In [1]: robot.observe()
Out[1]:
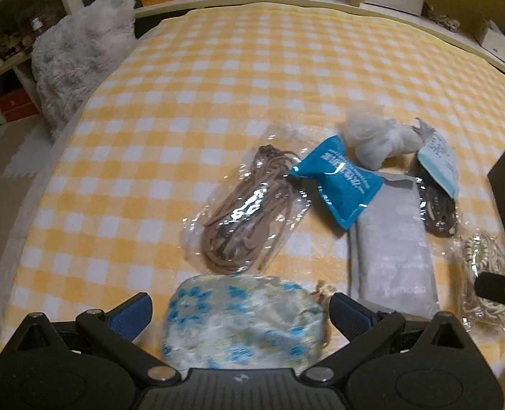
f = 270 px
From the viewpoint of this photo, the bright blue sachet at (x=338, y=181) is 8 inches away.
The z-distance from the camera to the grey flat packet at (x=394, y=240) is 7 inches.
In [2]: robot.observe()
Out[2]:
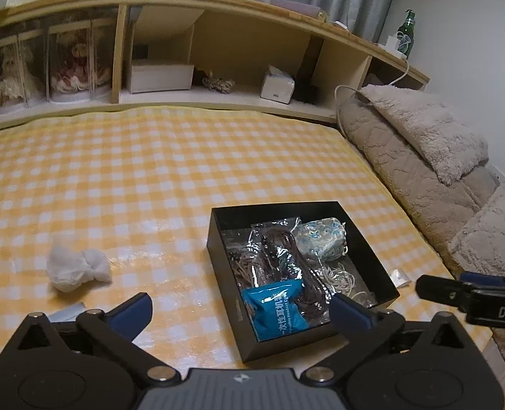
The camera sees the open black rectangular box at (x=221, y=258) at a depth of 12 inches.
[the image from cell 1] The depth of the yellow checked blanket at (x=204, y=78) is 12 inches.
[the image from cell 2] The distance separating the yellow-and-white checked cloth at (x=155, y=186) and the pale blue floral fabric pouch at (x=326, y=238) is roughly 11 inches.
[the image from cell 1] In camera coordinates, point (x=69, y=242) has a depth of 8 inches.
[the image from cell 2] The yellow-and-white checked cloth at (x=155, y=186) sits 16 inches from the camera.
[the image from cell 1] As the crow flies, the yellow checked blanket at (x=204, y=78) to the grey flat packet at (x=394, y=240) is 11 inches.
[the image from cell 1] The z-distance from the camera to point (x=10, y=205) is 21 inches.
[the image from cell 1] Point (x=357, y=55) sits 14 inches from the camera.
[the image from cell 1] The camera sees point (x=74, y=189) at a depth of 9 inches.
